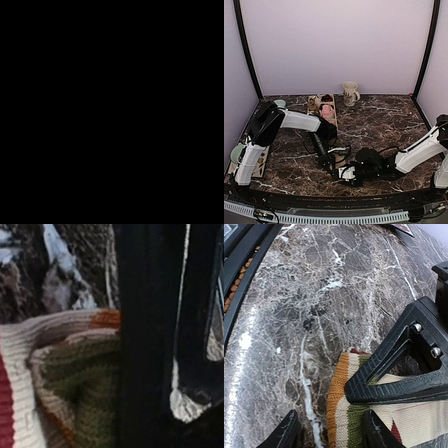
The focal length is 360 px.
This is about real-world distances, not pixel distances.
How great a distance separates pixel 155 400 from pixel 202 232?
5.8 centimetres

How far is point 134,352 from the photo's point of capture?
0.224 ft

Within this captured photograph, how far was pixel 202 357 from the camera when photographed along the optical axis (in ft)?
0.382

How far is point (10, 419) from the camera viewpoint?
0.251ft

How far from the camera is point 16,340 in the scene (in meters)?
0.084

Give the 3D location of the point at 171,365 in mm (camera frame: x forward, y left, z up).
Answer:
(69, -12, -6)

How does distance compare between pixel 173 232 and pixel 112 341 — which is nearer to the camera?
pixel 173 232

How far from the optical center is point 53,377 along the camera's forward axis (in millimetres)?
86

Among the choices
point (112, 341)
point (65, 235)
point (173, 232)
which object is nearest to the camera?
point (173, 232)

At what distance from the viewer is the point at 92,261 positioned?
11.2 centimetres

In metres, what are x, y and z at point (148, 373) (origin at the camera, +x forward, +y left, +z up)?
(0.069, -0.007, -0.007)

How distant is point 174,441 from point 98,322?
0.121 feet

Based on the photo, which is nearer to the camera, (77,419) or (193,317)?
(77,419)

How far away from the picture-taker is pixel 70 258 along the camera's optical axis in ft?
0.346

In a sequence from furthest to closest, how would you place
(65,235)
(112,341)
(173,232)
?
1. (65,235)
2. (112,341)
3. (173,232)

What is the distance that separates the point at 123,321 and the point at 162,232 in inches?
0.75

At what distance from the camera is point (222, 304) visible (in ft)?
0.567

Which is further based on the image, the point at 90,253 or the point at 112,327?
the point at 90,253

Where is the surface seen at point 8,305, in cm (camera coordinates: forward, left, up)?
(9.0, 2.7, 0.8)

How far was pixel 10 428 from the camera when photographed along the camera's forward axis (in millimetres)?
76

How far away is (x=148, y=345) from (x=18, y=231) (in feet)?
0.169
